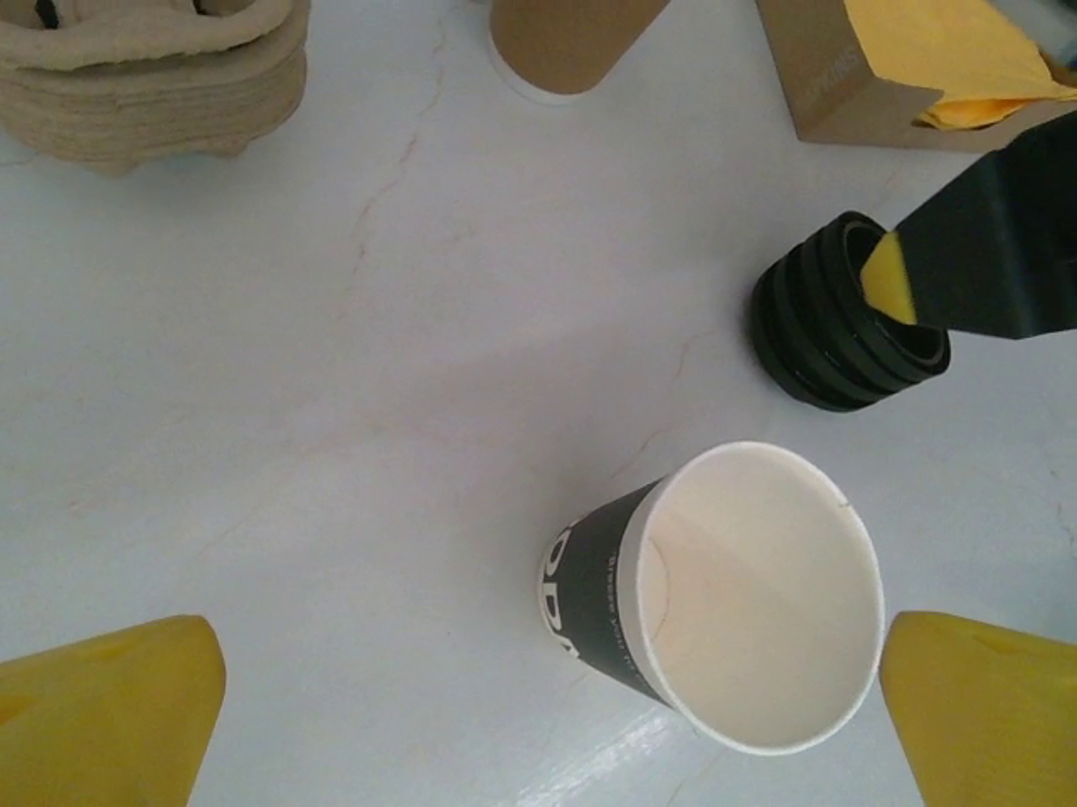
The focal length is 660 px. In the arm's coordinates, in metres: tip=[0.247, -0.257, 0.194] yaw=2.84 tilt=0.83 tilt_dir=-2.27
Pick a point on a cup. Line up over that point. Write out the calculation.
Cup: pixel (741, 612)
Spot straight below the gripper: (370, 624)
Gap right in the image ≈ 0.130 m
Gap up in the image ≈ 0.002 m
Image right, in the arm's axes = (cos(yaw), sin(yaw)) = (cos(2.84), sin(2.84)) = (-0.955, 0.297)
Image up, in the arm's axes = (-sin(yaw), cos(yaw)) = (-0.297, -0.955)
Move = gap right · image right + gap up · image up = 0.130 · (-0.955, 0.297) + 0.002 · (-0.297, -0.955) = (-0.125, 0.037) m
New position = tip + move = (0.247, -0.257) + (-0.125, 0.037) = (0.122, -0.220) m
Length of the move = √((-0.125)² + 0.037²) = 0.130 m
Already lined up (within 0.02 m)? 0.130 ≥ 0.02, so no
